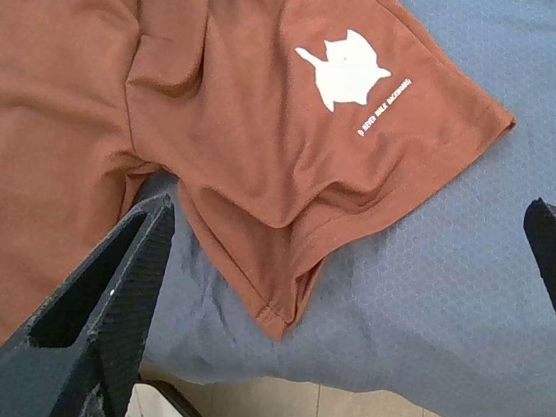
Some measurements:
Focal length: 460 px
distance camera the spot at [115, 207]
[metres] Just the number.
0.331
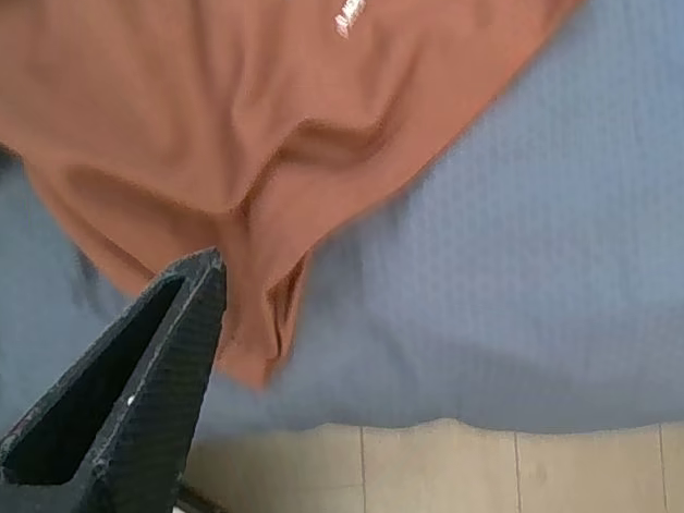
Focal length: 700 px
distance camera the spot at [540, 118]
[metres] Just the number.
0.281
